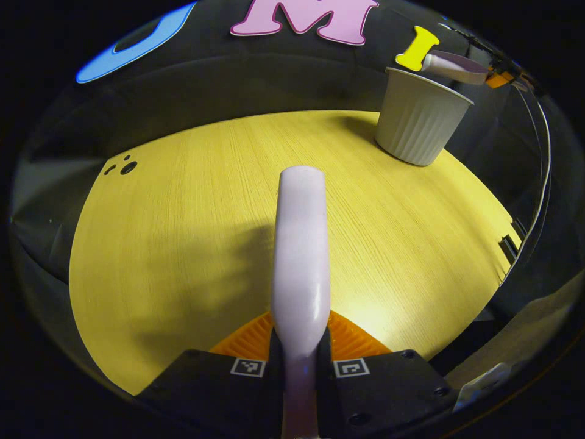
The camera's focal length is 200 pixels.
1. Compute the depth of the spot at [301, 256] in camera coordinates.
11.5 centimetres
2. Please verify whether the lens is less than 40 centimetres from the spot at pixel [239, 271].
yes
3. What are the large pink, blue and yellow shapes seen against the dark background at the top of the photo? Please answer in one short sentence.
They are large colourful letters.
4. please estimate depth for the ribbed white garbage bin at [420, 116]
27.5 centimetres
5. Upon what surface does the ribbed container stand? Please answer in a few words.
A yellow wood-grain tabletop
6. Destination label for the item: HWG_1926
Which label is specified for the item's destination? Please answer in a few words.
HWG_1926
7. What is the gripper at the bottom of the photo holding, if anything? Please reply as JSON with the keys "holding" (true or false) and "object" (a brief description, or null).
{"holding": true, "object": "a smooth, pale lilac, handle-like object"}
